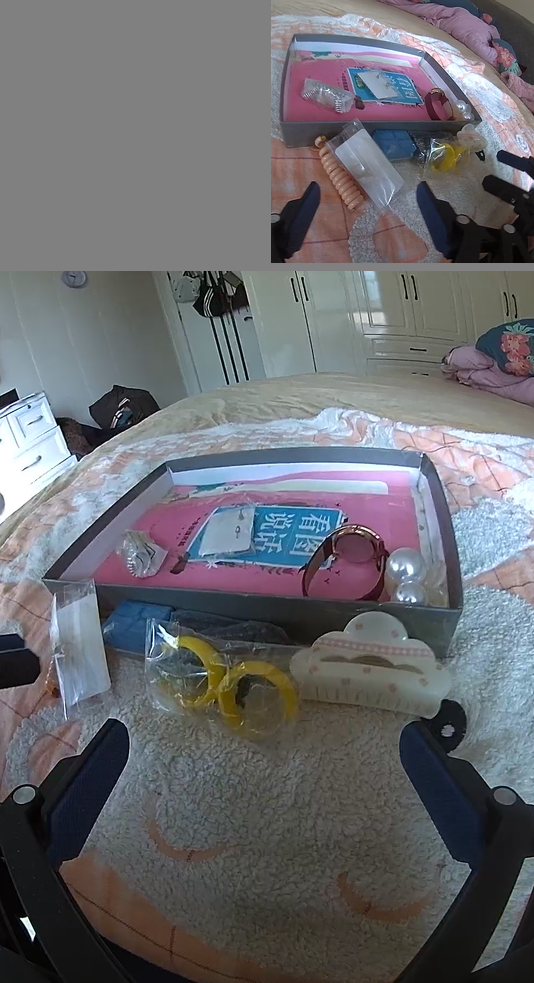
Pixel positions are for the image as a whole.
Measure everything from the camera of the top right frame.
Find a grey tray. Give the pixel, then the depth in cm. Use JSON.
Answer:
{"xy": [376, 127], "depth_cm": 18.1}

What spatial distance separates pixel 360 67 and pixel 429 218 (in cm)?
27.4

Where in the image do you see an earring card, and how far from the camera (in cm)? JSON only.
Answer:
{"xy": [385, 84], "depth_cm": 26.5}

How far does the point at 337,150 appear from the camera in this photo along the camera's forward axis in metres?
0.138

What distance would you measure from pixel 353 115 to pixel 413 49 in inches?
10.27

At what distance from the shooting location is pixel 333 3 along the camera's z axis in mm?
676

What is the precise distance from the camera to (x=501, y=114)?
1.517 feet

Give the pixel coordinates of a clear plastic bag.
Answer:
(368, 168)

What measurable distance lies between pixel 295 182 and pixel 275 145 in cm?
4.8

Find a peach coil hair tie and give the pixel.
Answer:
(340, 180)

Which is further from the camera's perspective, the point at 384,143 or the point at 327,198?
the point at 384,143

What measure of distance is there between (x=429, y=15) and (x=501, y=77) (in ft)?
2.516

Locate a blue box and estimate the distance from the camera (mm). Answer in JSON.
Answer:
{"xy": [394, 143], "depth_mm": 181}

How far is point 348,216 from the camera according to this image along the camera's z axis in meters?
0.134

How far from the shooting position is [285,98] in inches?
6.43

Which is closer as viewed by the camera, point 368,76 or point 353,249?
point 353,249

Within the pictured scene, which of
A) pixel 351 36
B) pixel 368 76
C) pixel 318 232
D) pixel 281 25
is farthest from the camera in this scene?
pixel 281 25

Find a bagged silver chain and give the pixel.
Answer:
[325, 95]

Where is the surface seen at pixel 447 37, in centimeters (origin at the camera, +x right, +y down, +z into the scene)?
(32.3, -61.2, 99.2)

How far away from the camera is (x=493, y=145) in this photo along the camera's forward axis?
1.040ft

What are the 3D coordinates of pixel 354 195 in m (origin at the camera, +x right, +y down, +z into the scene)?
(-0.041, 0.057, 0.141)

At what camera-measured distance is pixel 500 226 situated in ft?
0.674

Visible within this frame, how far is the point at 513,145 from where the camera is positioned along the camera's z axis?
0.358 metres
